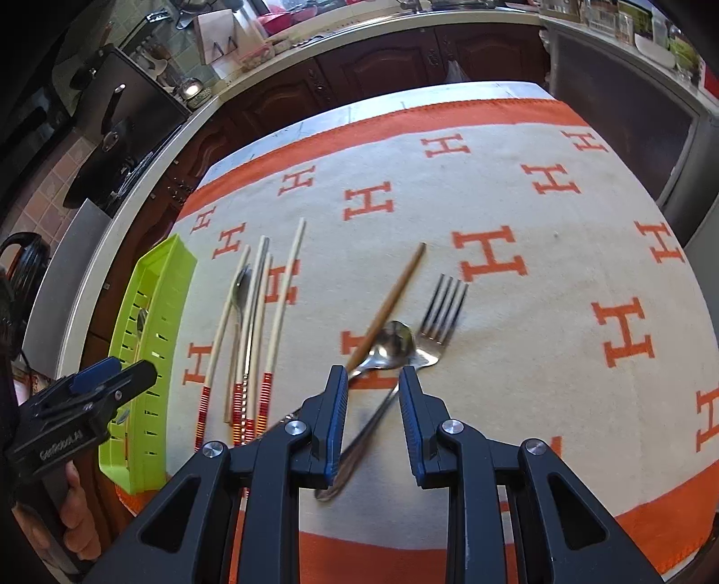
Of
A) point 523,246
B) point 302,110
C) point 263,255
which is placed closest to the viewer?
point 523,246

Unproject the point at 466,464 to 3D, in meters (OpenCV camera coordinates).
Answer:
(0.025, 0.041, 0.061)

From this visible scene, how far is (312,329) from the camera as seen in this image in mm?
200

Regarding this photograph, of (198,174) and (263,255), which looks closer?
(263,255)

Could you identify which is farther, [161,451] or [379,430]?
[161,451]

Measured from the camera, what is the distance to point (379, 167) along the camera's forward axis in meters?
0.262

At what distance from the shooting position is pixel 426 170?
0.239 m

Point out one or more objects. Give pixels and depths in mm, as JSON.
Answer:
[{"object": "fork", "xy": [438, 310], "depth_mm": 176}, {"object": "small metal spoon", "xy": [391, 344], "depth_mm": 169}, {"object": "brown chopstick", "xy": [396, 292], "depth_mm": 190}, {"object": "orange-and-cream H-pattern cloth", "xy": [562, 279], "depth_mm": 156}]

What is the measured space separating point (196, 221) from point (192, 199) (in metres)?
0.108

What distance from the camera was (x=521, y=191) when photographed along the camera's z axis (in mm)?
197

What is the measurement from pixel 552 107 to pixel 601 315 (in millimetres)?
315

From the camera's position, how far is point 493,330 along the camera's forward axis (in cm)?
15.9

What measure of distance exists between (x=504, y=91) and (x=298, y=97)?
0.686 meters

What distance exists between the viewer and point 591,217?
6.55 inches

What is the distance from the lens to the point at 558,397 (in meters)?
0.128

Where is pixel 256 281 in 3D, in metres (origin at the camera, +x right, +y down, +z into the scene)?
(-0.107, -0.025, 0.240)

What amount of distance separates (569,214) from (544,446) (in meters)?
0.194

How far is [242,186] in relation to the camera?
34.7 cm
